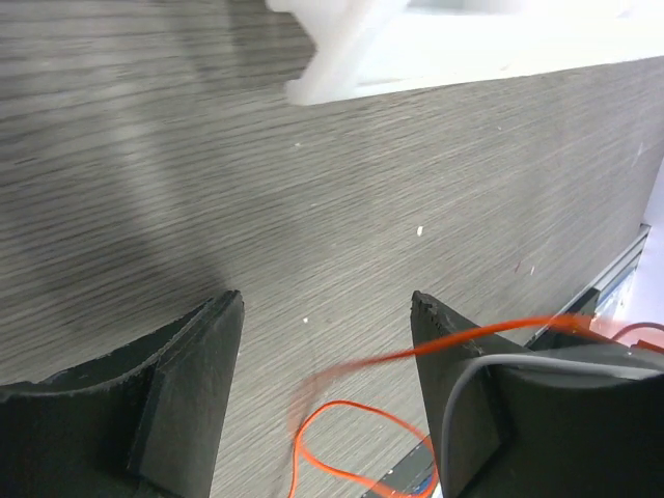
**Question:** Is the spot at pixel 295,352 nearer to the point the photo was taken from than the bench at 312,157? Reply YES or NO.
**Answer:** NO

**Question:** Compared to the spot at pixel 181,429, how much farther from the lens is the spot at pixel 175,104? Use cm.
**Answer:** ~2.7 cm

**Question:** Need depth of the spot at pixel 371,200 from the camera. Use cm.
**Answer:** ~18.6 cm

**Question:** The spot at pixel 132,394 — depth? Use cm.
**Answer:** ~6.8 cm

